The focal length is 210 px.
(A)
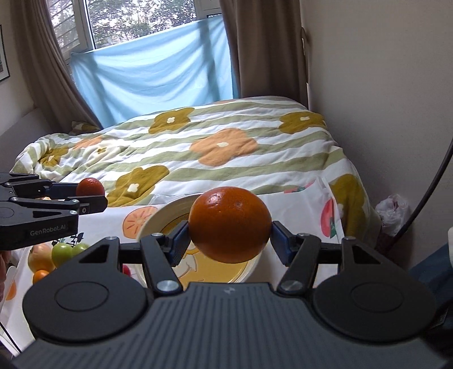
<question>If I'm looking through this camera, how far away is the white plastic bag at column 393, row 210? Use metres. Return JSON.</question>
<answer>{"estimate_m": 0.59}</answer>
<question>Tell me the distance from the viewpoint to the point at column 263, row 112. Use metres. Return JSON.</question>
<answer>{"estimate_m": 1.12}</answer>
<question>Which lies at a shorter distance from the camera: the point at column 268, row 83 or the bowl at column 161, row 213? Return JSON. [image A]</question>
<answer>{"estimate": "bowl at column 161, row 213"}</answer>
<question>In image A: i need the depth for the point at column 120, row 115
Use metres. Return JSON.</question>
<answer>{"estimate_m": 1.58}</answer>
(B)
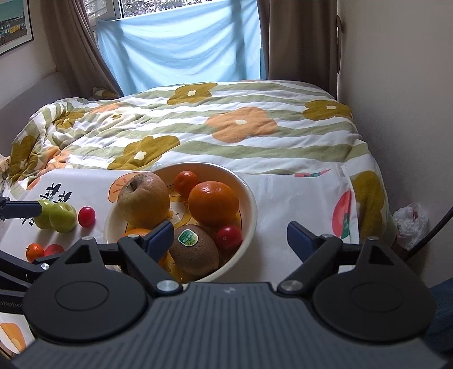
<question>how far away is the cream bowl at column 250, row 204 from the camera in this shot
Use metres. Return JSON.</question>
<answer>{"estimate_m": 0.25}</answer>
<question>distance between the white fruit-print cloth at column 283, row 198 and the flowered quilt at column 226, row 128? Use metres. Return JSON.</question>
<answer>{"estimate_m": 0.57}</answer>
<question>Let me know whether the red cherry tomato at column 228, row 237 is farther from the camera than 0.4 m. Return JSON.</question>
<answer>{"estimate": false}</answer>
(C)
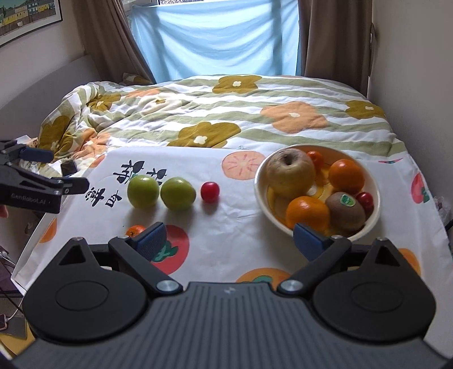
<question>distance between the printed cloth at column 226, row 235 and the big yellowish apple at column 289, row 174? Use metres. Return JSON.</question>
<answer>{"estimate_m": 0.12}</answer>
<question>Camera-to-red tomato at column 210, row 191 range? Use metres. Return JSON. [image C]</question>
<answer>{"estimate_m": 0.33}</answer>
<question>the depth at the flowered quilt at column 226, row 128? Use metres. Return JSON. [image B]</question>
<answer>{"estimate_m": 0.82}</answer>
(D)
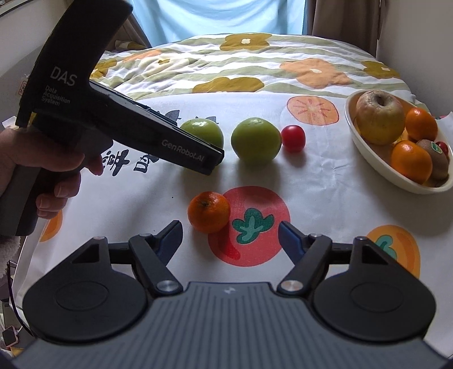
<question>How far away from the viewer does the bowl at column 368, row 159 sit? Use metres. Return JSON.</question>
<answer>{"estimate_m": 0.21}</answer>
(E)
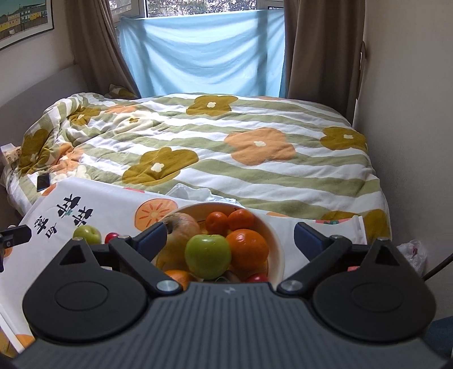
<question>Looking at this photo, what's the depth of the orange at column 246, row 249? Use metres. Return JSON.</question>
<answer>{"estimate_m": 0.26}</answer>
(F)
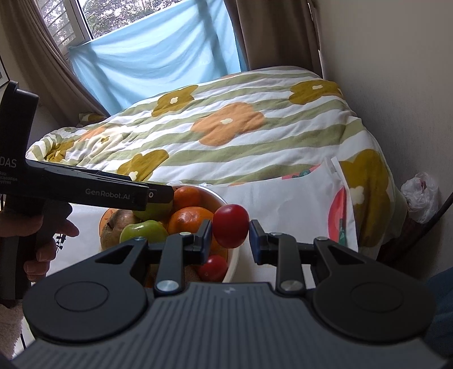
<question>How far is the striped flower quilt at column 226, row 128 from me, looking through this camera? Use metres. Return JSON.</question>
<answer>{"estimate_m": 0.78}</answer>
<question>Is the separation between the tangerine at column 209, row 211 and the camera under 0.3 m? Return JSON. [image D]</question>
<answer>{"estimate": true}</answer>
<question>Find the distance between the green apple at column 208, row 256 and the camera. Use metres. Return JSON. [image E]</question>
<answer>{"estimate_m": 0.22}</answer>
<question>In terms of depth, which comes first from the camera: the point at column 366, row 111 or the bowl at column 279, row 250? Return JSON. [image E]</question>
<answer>{"estimate": "bowl at column 279, row 250"}</answer>
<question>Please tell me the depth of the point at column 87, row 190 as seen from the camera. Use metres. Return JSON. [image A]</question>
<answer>{"estimate_m": 0.19}</answer>
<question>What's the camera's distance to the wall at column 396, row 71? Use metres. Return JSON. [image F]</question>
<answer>{"estimate_m": 0.49}</answer>
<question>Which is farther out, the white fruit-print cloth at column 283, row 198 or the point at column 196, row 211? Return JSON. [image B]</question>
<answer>{"estimate": "white fruit-print cloth at column 283, row 198"}</answer>
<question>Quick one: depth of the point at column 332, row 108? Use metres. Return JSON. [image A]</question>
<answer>{"estimate_m": 1.06}</answer>
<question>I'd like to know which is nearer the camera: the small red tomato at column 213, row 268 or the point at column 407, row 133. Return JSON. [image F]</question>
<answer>{"estimate": "small red tomato at column 213, row 268"}</answer>
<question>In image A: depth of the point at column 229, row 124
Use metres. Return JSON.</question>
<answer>{"estimate_m": 1.05}</answer>
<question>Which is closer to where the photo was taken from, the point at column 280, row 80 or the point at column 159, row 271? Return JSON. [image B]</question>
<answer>{"estimate": "point at column 159, row 271"}</answer>
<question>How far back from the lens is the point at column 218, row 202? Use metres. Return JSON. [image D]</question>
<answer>{"estimate_m": 0.19}</answer>
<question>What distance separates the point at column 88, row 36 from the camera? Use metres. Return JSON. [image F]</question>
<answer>{"estimate_m": 1.12}</answer>
